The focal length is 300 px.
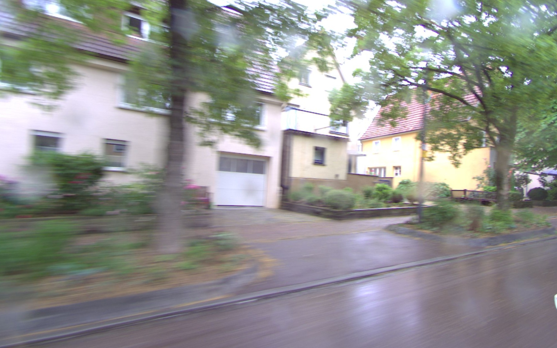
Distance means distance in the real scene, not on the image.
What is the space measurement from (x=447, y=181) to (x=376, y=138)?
8.44 m

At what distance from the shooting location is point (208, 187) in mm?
12361

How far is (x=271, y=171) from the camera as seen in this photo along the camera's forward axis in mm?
13768

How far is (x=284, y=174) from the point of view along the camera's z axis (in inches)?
560

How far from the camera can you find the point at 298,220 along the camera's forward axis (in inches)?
373

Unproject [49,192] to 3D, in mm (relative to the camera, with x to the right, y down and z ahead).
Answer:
(-5268, 417, 6869)

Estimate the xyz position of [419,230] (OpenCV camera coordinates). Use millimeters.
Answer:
(3751, 1452, 7833)

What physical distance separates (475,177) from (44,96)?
22774 mm

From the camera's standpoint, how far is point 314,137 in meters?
14.9

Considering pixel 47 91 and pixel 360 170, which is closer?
pixel 47 91

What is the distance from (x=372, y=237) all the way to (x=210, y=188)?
7.26 metres

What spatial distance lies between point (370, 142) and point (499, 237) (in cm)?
2303

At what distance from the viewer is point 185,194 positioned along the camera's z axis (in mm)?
5058

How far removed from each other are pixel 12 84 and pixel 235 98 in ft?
22.9

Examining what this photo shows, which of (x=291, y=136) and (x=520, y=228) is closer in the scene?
(x=520, y=228)

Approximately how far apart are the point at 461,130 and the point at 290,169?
7265 mm

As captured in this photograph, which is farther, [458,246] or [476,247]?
[476,247]

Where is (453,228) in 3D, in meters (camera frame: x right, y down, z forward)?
(4.84, 1.43, 8.10)

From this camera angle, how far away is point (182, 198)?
4927mm

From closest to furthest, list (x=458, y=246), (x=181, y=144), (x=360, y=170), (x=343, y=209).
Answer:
(x=181, y=144) < (x=458, y=246) < (x=343, y=209) < (x=360, y=170)

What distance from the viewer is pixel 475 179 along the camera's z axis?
68.2ft

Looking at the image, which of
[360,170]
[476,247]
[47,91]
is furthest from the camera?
[360,170]

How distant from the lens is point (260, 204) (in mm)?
13781
